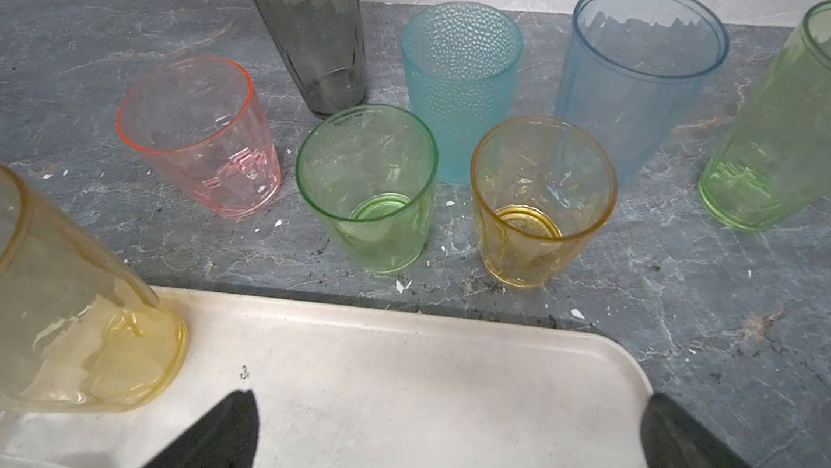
For the TCP to aim directly at the tray at column 432, row 424, the required in-plane correction is 1 cm to the left and 13 cm down.
Lining up the fingers on the pale blue tumbler at column 463, row 45 means moving them 1 cm to the right and 5 cm up.
In this image, the depth of the pale blue tumbler at column 463, row 45 is roughly 28 cm.
